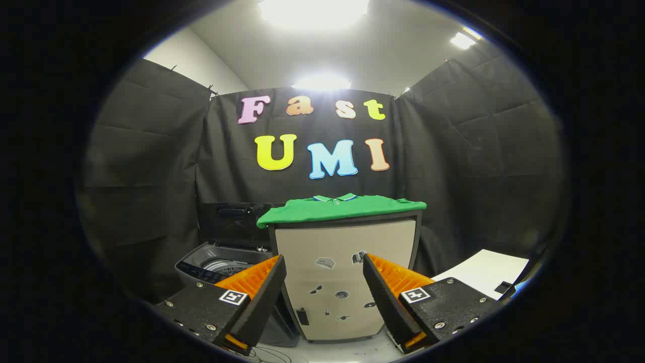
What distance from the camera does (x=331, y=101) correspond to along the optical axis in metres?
1.27

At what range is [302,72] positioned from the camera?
6.848 feet

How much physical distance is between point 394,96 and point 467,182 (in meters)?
1.20

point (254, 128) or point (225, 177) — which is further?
point (254, 128)

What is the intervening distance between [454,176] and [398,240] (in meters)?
0.77

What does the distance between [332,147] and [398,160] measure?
54.2 centimetres

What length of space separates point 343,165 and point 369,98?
844 mm

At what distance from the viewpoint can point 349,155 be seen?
1.21m

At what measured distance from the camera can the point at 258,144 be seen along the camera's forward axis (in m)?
1.17

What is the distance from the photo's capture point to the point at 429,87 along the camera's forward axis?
800 mm

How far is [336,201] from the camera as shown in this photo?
1.785 ft

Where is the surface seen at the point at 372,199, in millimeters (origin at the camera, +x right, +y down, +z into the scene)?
(160, 44, 562)

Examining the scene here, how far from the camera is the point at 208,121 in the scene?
1.00m

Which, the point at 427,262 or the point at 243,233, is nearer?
the point at 243,233

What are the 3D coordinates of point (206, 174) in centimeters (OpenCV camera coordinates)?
(-88.9, -11.6, 97.6)

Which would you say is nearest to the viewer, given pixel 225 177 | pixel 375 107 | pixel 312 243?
pixel 312 243

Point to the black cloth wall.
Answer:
(151, 166)

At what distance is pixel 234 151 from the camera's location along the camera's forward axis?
1096mm
